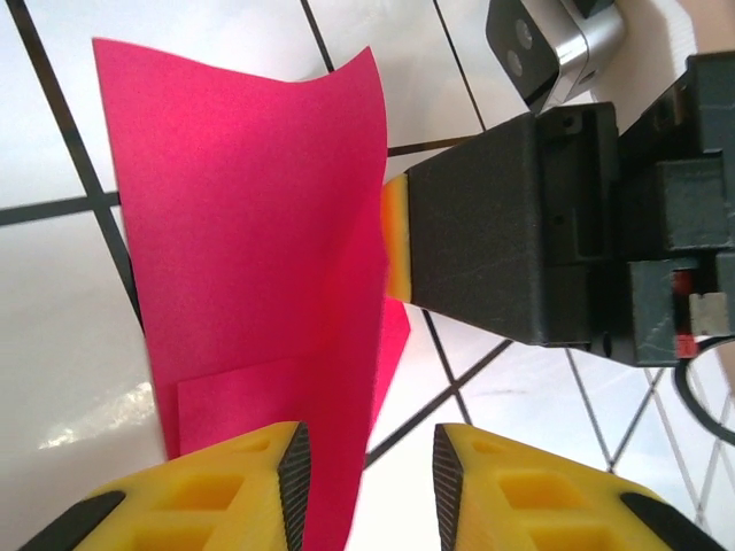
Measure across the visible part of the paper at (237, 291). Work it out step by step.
True span ≈ 6.4 cm
Edge pixels: (139, 302), (384, 276)
Span in the image = √((384 - 139)² + (302 - 276)²) = 246 px
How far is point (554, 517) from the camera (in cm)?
5.9
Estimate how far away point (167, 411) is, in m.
0.11
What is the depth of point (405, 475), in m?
0.16
